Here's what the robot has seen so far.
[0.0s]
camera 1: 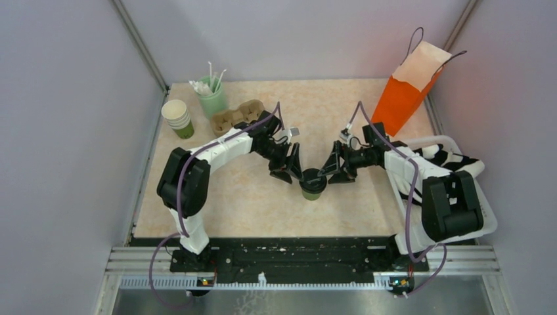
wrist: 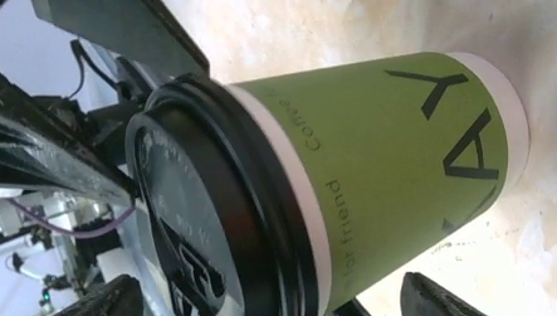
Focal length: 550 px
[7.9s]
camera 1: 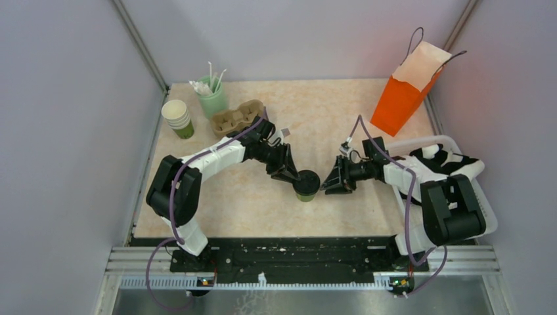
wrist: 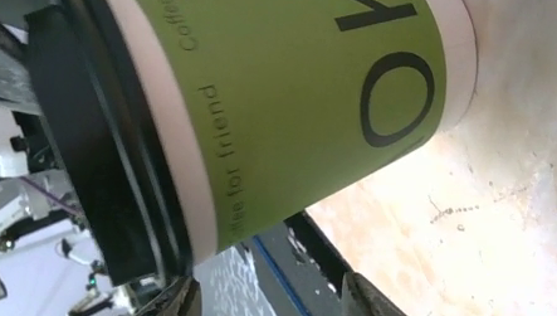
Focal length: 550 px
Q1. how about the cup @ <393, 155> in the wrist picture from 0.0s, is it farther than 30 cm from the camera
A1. No.

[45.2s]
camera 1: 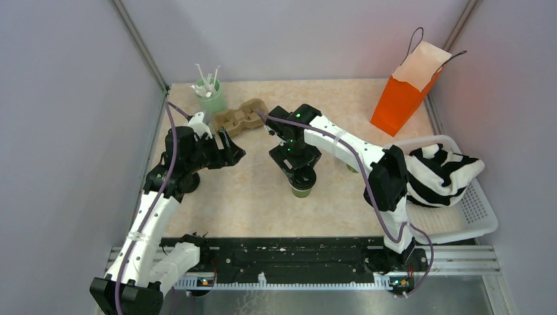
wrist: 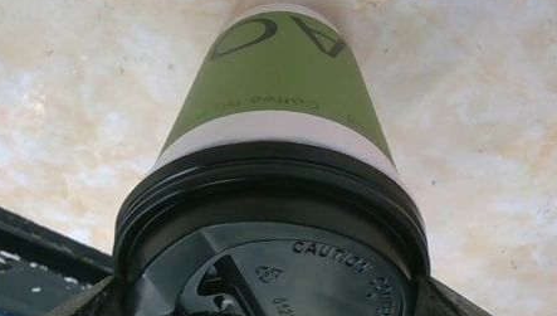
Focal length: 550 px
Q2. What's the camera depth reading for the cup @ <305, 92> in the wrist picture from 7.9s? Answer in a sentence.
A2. The camera is 13.8 cm from the cup @ <305, 92> in the wrist picture from 7.9s.

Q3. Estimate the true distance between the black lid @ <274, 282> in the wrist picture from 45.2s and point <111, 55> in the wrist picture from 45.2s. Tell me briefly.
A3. 15.1 cm or so.

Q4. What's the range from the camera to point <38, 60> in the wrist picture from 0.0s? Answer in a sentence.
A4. It's roughly 80.1 cm from the lens.

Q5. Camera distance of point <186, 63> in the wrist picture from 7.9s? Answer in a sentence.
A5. It's about 12.6 cm away.

